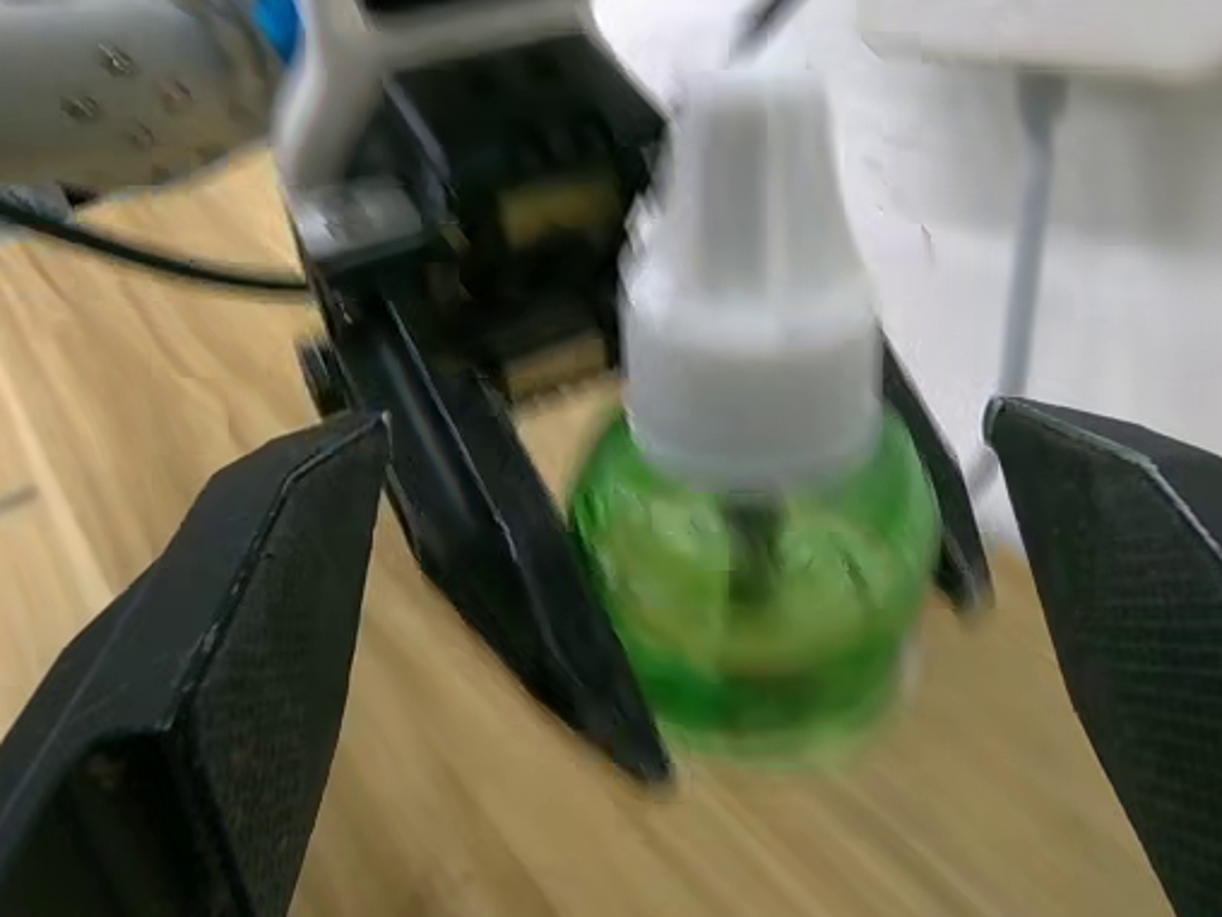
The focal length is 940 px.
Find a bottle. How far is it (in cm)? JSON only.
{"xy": [754, 513], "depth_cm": 10.1}
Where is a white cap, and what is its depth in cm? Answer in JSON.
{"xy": [749, 304], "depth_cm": 9.2}
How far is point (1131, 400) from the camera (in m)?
0.275
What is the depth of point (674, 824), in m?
0.255
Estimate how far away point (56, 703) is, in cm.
6.1
